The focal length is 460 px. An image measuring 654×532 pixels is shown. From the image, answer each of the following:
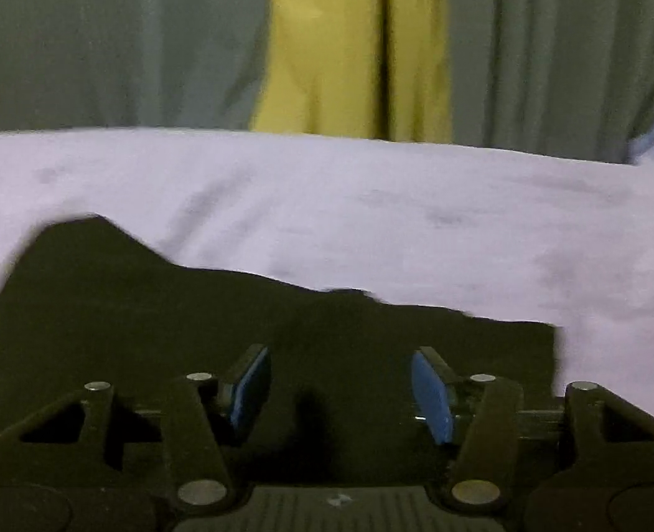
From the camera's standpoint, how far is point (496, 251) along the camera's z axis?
31.1 centimetres

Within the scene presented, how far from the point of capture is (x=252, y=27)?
0.90m

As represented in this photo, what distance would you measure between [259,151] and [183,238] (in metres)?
0.13

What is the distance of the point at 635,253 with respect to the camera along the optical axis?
294mm

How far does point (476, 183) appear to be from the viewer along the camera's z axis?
0.37 m

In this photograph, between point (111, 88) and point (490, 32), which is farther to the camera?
point (111, 88)

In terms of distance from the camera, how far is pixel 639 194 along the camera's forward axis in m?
0.35

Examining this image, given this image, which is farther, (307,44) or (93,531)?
(307,44)

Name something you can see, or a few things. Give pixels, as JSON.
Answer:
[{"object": "pants", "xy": [210, 311]}]

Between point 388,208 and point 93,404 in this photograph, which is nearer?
point 93,404

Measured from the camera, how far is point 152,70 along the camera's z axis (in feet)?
3.50

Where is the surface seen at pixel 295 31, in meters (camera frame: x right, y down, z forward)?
(-0.066, -0.476, 0.857)

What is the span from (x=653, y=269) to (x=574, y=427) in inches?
11.30

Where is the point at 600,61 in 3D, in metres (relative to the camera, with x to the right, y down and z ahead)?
(0.627, -0.464, 0.851)

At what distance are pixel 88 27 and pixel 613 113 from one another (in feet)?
4.57

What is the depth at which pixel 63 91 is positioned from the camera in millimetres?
1195

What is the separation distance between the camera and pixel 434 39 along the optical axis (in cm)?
91.1

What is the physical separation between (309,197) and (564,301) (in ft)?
0.69
